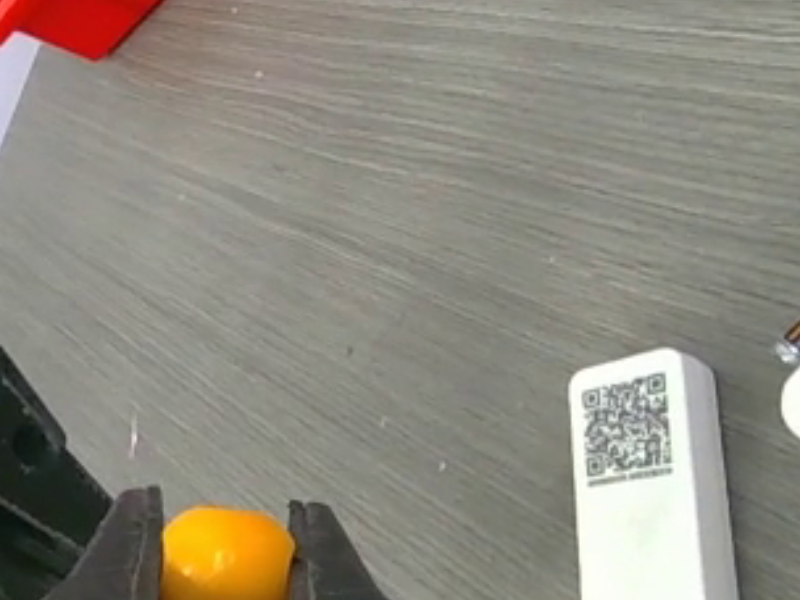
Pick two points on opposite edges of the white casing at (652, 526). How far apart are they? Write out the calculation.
Actual size ≈ 3.8 cm
Endpoints: (577, 531), (726, 523)
Size in the image = sqrt((726 - 577)^2 + (531 - 523)^2) = 149 px
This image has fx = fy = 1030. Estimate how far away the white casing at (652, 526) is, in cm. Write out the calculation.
Distance = focal length * actual size / size in the image = 1030 * 3.8 / 149 = 26.3 cm
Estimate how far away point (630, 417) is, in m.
0.280
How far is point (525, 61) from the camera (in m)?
0.369
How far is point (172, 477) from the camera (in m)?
0.476
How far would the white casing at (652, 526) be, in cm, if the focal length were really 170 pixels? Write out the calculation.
Distance = focal length * actual size / size in the image = 170 * 3.8 / 149 = 4.3 cm
